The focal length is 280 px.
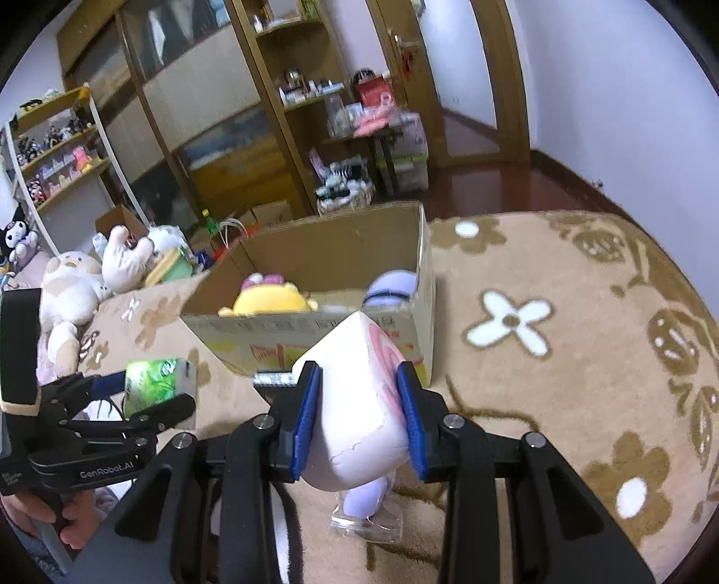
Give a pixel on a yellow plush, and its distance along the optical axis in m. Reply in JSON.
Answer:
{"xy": [269, 298], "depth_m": 0.285}

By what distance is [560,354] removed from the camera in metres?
0.206

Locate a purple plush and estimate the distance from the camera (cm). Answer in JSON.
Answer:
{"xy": [391, 287], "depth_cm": 26.7}

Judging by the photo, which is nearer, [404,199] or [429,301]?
[429,301]

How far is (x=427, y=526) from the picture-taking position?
148 mm

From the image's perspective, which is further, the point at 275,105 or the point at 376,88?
the point at 376,88

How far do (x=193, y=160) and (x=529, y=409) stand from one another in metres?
1.752

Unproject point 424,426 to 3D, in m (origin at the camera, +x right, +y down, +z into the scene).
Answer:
(0.020, 0.038, 0.075)

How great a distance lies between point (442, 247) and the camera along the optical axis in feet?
1.222

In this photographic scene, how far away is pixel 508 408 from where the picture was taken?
0.639 feet

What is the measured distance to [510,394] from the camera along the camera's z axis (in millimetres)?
203

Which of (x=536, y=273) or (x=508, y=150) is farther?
(x=508, y=150)

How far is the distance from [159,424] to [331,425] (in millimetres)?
121

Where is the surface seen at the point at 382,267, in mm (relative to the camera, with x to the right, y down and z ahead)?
(28, -37, 327)

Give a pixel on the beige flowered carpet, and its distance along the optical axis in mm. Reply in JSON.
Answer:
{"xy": [561, 359], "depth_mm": 203}

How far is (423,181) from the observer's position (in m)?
1.470

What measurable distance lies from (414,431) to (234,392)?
28.3 cm

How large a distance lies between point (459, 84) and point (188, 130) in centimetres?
179.9

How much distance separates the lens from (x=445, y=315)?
0.952ft

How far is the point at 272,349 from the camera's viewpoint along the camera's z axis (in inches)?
9.50
